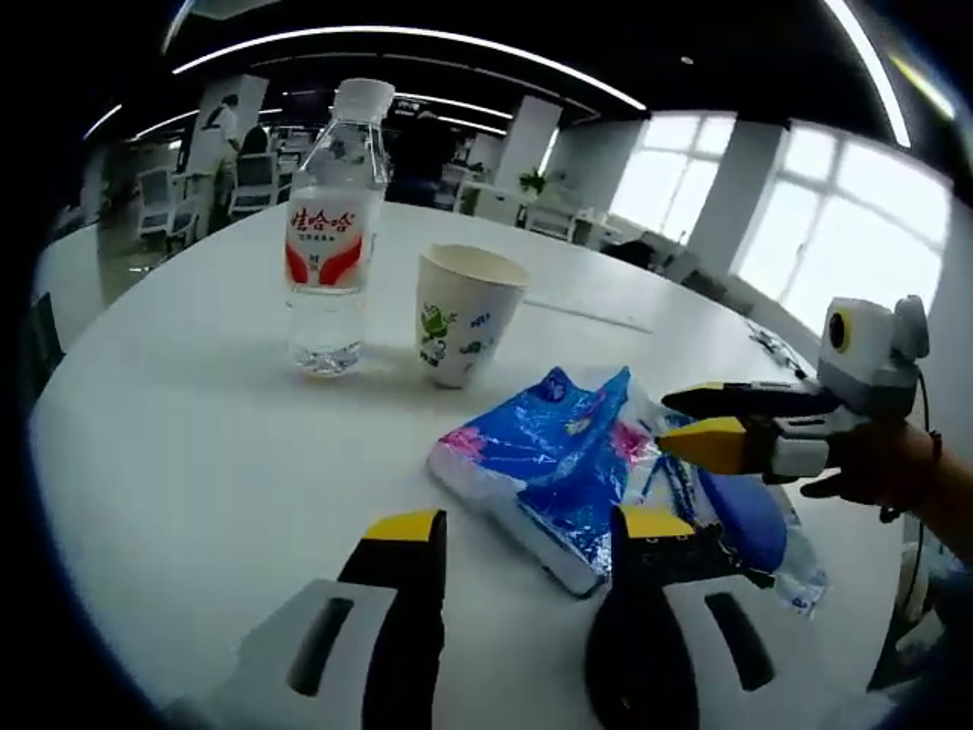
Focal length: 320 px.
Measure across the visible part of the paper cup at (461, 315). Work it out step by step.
True size: about 5.8 cm
Edges: (417, 293), (501, 335)
Size in pixels = sqrt((501 - 417)^2 + (335 - 293)^2) = 94 px
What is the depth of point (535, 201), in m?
2.76
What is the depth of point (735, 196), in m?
2.12
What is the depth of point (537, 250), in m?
0.69
